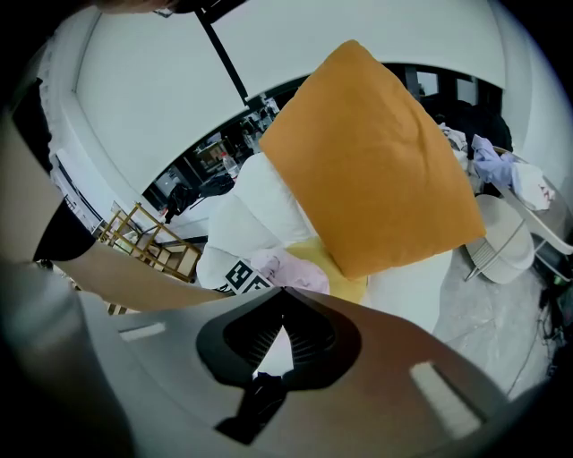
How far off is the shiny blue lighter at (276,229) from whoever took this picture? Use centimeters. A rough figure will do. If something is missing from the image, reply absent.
absent
What's the depth of the cloth at (292,269) in this frame? Use centimeters. A rough figure will do. If something is missing from the image, reply absent.
Somewhere near 37cm.
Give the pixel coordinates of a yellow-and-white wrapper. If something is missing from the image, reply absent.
absent
Which is the far one, point (178,253) or point (313,211)?
Point (178,253) is the farther one.
